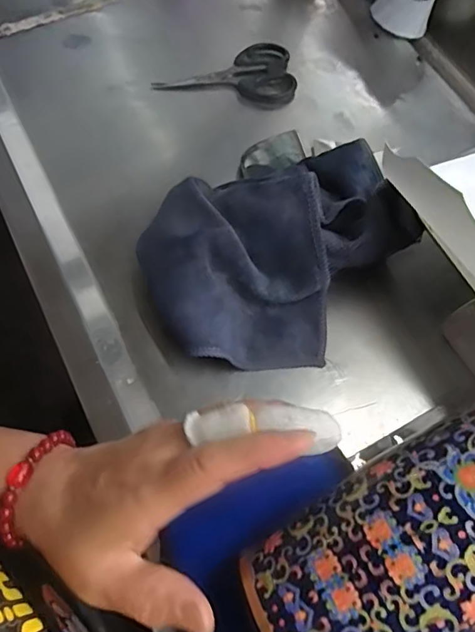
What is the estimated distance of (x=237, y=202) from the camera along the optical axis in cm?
37.0

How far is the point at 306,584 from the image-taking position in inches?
8.17

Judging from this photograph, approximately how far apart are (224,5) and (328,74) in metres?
0.147

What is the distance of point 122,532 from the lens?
227 millimetres

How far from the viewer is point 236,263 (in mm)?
354

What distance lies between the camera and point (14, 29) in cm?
50.5

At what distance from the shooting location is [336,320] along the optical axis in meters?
0.374

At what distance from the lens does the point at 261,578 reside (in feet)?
0.713

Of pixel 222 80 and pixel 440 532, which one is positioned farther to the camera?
pixel 222 80

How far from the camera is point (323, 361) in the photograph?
1.185 ft

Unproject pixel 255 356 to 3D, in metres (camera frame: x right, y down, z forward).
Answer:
(0.013, 0.030, 0.366)

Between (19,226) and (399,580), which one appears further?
(19,226)

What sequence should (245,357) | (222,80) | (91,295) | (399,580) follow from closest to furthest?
(399,580) < (245,357) < (222,80) < (91,295)

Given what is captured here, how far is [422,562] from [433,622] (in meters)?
0.023

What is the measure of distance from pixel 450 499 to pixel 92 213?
2.478 ft

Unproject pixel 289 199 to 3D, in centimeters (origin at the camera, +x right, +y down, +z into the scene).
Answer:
(3.6, -8.1, 34.9)

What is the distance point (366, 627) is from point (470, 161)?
30.6cm

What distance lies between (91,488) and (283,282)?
194mm

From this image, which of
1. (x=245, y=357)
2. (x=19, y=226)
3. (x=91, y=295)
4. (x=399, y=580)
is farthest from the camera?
(x=91, y=295)

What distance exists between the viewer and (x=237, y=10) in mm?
530

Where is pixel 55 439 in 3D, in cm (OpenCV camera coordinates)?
(-10.4, 7.1, 28.6)

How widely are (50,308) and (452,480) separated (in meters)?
0.893

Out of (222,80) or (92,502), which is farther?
(222,80)
